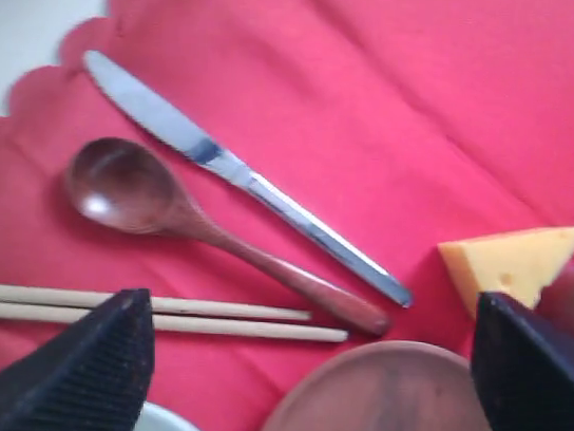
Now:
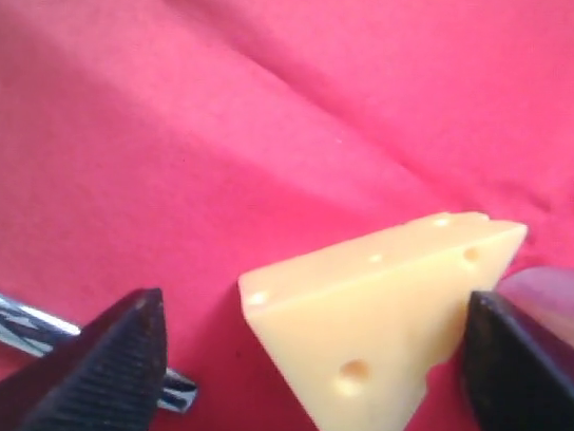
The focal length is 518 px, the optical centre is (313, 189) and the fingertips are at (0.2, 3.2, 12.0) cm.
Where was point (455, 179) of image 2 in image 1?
[545, 209]
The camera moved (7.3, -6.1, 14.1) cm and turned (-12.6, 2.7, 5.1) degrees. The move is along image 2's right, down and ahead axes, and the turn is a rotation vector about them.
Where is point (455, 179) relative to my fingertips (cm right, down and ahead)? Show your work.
In image 1: (545, 209)
Lens distortion: small
Without the rotation = (545, 209) rotated by (12.6, -2.7, -5.1) degrees = (516, 75)
Shift in y = 75 - 179 = -104 px
Pixels from centre = 75 - 189 = -114 px
Depth = (focal length * move down - pixels from centre * move ahead) / shift = (518 * (-6.1) - (-114) * 14.1) / (-104) = (-3159.8 - (-1607.4)) / (-104) = -1552.4 / (-104) = 14.9 cm
Right of the camera = (x - centre x) * depth / focal length = (455 - 313) * 14.9 / 518 = 4.1 cm
Down from the camera = (y - centre y) * depth / focal length = (179 - 189) * 14.9 / 518 = -0.3 cm
Offset = (right, down, depth) - fingertips = (4.1, -0.3, 14.9) - (0.2, 3.2, 12.0) = (3.9, -3.5, 2.9) cm
Would the fingertips close on that exact spot? no
